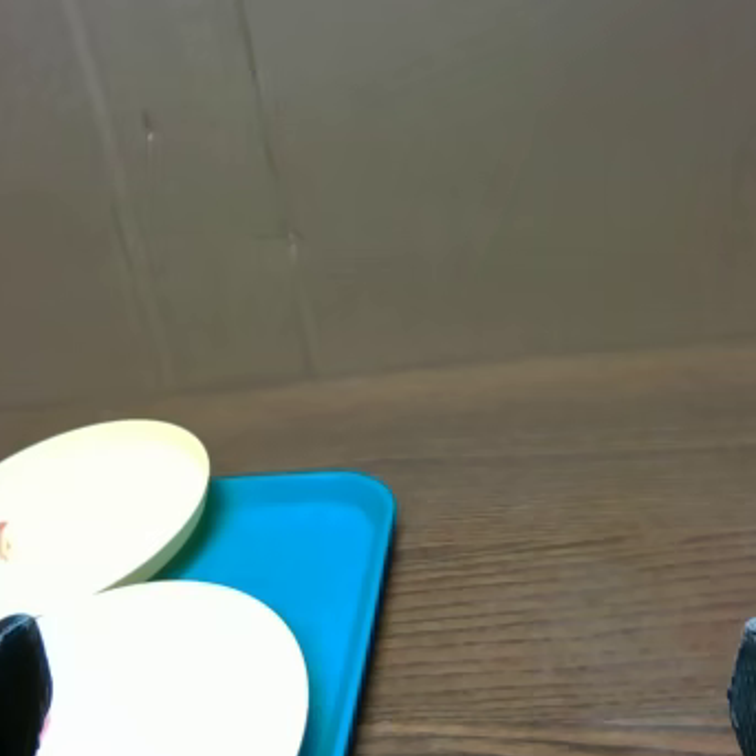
Using clock directions with 12 straight ahead, is the plate at (67, 525) nearer 3 o'clock or 9 o'clock for someone behind the camera facing the same way?
Answer: 9 o'clock
To set a cup down as far from the plate at (67, 525) as possible, which side of the image should it go on, left or right?
Answer: Right
